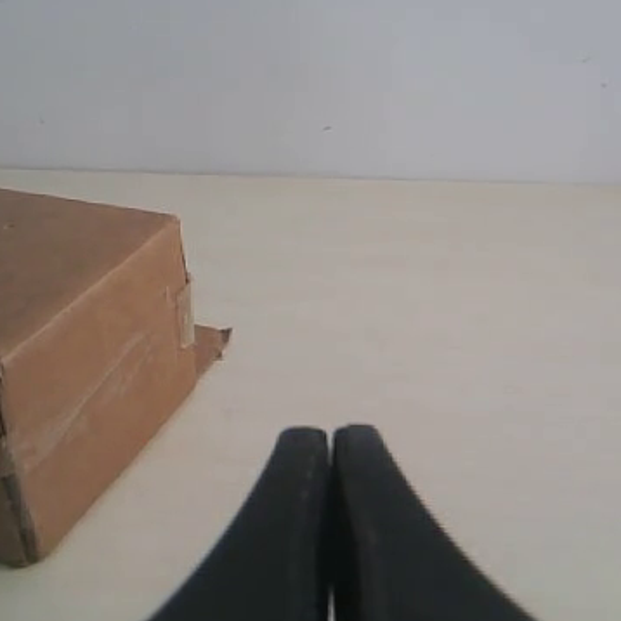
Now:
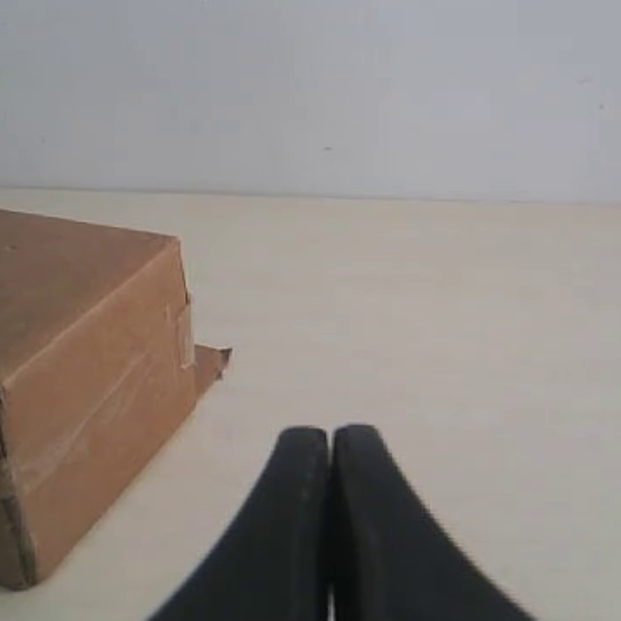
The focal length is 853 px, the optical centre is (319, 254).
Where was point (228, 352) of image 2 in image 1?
[227, 332]
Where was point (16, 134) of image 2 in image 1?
[14, 113]
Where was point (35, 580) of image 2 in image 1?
[36, 557]
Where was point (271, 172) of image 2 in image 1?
[271, 152]
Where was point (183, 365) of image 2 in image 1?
[182, 344]
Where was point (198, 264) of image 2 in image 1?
[198, 244]
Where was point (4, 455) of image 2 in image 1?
[3, 433]
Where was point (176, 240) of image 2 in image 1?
[175, 219]
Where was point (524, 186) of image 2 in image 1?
[525, 166]
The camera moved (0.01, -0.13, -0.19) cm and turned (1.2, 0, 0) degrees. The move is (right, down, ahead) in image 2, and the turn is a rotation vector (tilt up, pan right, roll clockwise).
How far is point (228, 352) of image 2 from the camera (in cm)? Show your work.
Same point in image 1: (227, 332)
Lens distortion: small
Corrected for the turn = (227, 332) rotated by (-1.2, 0, 0) degrees = (227, 350)
Disparity in y = 350 - 352 = -2 px, too small to triangulate
Depth by eye ≈ 47.7 cm
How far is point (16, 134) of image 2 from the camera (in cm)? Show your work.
Same point in image 1: (14, 113)
Lens distortion: small
Corrected for the turn = (14, 113) rotated by (-1.2, 0, 0) degrees = (15, 131)
Disparity in y = 131 - 134 = -3 px, too small to triangulate
Depth by eye ≈ 71.9 cm
